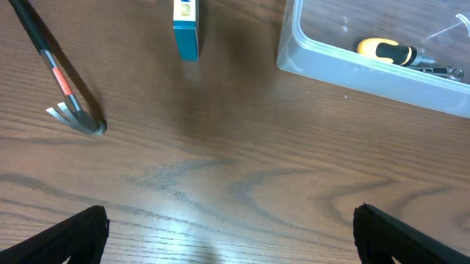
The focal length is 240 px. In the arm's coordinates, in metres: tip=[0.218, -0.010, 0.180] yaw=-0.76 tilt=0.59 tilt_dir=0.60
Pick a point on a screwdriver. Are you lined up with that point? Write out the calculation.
Screwdriver: at (380, 48)
Going straight down, the gripper lands at: (213, 178)
Offset right in the picture: about 0.199 m
Offset up in the picture: about 0.159 m
Picture right, in the arm's axes = (cos(yaw), sin(yaw)) = (cos(-0.76), sin(-0.76)) = (0.725, -0.689)
Picture up, in the arm's axes = (-sin(yaw), cos(yaw)) = (0.689, 0.725)
Move = offset right * picture right + offset up * picture up = 0.199 * (0.725, -0.689) + 0.159 * (0.689, 0.725) = (0.254, -0.022) m
New position = tip + move = (0.218, -0.010) + (0.254, -0.022) = (0.472, -0.032) m
Length of the move = sqrt(0.254^2 + (-0.022)^2) = 0.255 m
Lined up (within 0.02 m)? 0.255 >= 0.02, so no
